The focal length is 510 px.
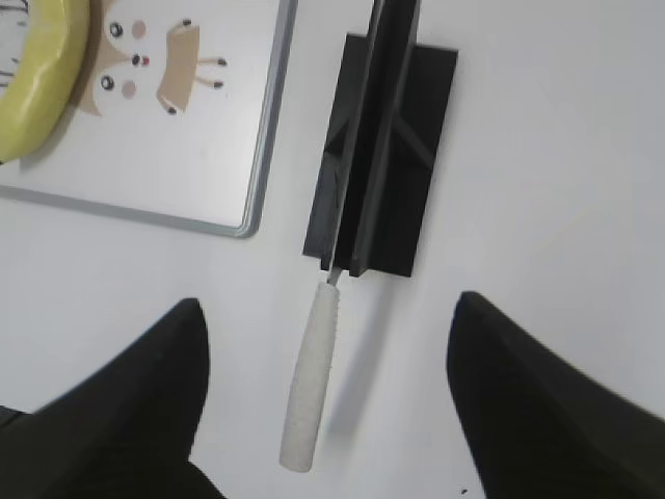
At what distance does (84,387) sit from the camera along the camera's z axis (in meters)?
0.082

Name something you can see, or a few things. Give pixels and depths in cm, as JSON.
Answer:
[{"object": "knife handle", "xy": [313, 379], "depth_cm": 21.4}]

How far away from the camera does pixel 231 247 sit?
369 mm

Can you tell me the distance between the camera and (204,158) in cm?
36.4

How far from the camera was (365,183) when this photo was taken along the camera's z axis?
9.34 inches

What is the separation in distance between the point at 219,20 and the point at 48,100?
0.130 metres

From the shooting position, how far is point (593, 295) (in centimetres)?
33.9

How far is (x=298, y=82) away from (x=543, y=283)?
0.712 ft

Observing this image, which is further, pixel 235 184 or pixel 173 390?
pixel 235 184

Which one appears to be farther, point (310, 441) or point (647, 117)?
point (647, 117)

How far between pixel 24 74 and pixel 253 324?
0.756 ft

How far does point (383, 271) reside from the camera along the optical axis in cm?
35.6

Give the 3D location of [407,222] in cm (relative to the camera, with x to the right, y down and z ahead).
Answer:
(5.0, -0.5, 35.0)

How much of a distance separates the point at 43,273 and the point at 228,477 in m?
0.204

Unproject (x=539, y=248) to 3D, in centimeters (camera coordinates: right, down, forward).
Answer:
(13.7, 1.2, 34.3)

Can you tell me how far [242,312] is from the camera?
14.50 inches

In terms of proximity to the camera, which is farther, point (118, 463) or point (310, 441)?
point (310, 441)

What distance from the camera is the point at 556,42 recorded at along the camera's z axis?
0.337m
